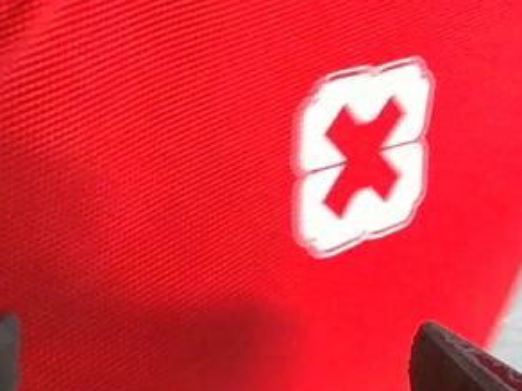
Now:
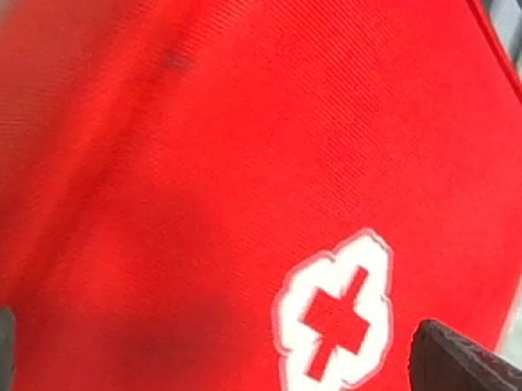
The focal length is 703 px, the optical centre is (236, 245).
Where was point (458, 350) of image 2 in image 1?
on the gripper
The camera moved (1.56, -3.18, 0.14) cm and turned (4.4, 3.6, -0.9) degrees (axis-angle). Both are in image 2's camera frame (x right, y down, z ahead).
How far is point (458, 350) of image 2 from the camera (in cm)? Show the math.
In image 1: it moves with the camera, so can't triangulate
Depth by eye ≈ 12.1 cm
